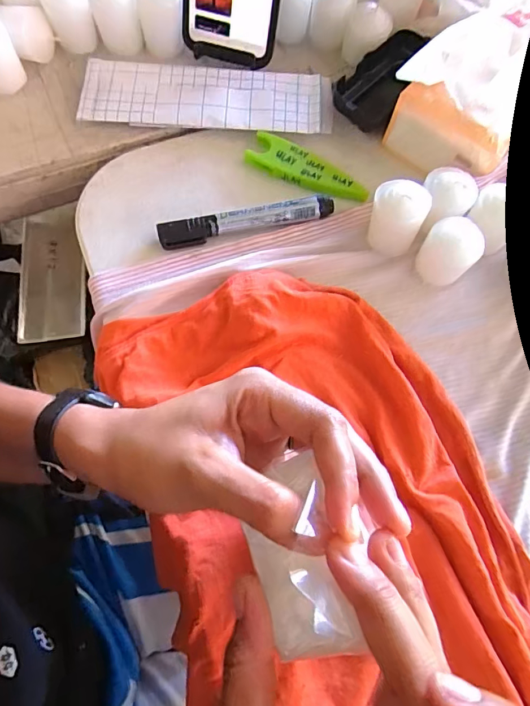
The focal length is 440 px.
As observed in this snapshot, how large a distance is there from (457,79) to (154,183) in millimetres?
251

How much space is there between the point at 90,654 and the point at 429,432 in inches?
12.42

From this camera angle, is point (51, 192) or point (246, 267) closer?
point (246, 267)

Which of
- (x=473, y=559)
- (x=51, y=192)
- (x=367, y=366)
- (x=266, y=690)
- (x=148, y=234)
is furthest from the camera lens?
(x=51, y=192)

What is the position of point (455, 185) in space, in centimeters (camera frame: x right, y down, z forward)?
(13.5, -11.9, 31.1)

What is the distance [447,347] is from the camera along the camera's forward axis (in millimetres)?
321

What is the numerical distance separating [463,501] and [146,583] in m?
0.280

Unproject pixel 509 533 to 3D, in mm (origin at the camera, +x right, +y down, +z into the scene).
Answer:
(151, 112, 271)

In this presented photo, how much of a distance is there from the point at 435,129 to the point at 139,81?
24.9 cm

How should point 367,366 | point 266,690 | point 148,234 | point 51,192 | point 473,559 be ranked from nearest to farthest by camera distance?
point 266,690 → point 473,559 → point 367,366 → point 148,234 → point 51,192

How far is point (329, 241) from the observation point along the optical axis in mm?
344

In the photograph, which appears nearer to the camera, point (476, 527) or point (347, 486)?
point (347, 486)

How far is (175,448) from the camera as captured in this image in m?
0.183

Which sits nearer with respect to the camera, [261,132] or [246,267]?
[246,267]

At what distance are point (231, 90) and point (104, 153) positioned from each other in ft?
0.400

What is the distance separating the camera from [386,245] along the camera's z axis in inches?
13.11

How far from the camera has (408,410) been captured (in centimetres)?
28.4

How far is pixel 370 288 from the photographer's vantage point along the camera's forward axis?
1.096ft

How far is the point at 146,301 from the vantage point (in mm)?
310

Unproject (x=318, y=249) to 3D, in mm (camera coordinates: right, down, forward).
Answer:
(41, -80, 339)

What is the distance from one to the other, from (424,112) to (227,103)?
16.1 centimetres

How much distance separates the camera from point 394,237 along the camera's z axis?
0.323m

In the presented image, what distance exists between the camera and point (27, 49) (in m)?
0.380
